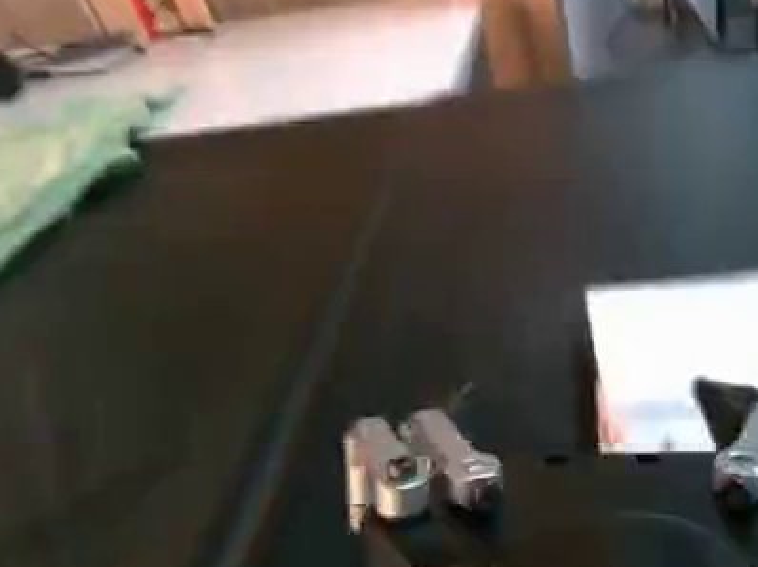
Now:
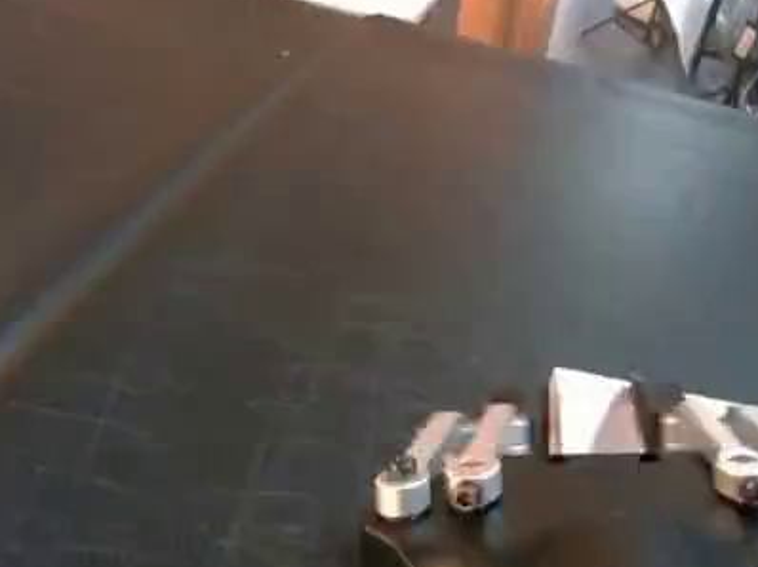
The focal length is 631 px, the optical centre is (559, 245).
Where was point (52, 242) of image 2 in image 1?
[307, 306]
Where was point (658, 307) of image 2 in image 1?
[690, 222]
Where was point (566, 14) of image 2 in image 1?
[585, 30]
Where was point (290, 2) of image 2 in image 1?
[370, 116]
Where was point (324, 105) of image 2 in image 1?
[423, 175]
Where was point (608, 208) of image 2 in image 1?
[639, 171]
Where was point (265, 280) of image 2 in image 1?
[432, 288]
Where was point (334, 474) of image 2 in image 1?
[511, 368]
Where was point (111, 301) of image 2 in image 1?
[353, 324]
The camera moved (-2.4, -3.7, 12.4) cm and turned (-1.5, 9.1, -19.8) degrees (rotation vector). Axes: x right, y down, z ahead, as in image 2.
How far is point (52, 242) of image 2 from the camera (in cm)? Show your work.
In image 1: (307, 306)
Lens distortion: small
With the camera's turn undone = (307, 306) rotated by (1.5, -9.1, 19.8) degrees = (180, 180)
Shift in x = 180 − 52 = 128 px
Pixels from centre = 180 − 559 = -379 px
Depth = (focal length × move right − pixels from centre × move ahead) ÷ shift = (631 × (-2.4) − (-379) × 12.4) ÷ 128 = (-1514.4 − (-4699.6)) ÷ 128 = 3185.2 ÷ 128 = 24.9 cm
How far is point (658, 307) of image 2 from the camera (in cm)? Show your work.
In image 1: (690, 222)
Lens distortion: small
With the camera's turn undone = (690, 222) rotated by (1.5, -9.1, 19.8) degrees = (593, 234)
Shift in y = 234 − 307 = -73 px
Pixels from centre = 234 − 245 = -11 px
Depth = (focal length × move down − pixels from centre × move ahead) ÷ shift = (631 × (-3.7) − (-11) × 12.4) ÷ (-73) = (-2334.7 − (-136.4)) ÷ (-73) = -2198.3 ÷ (-73) = 30.1 cm
